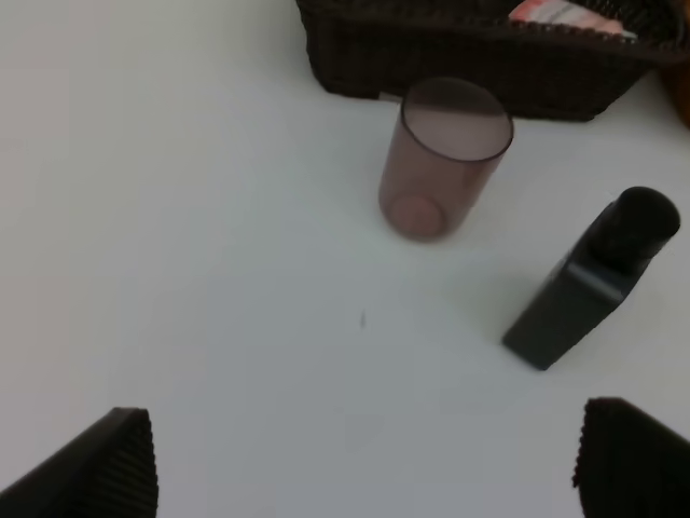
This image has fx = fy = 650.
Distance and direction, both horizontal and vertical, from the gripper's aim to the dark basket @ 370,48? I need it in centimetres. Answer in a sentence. Before approaching the dark basket @ 370,48, the arm must first move 1.2 cm to the right and 3.4 cm up.
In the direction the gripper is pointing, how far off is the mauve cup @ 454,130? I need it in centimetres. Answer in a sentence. Depth-wise, along the approach, the mauve cup @ 454,130 lies in front of the fingers by 28.3 cm.
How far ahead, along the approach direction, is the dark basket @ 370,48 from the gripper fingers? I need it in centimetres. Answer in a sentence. Along where the gripper points, the separation between its tips and the dark basket @ 370,48 is 37.3 cm.
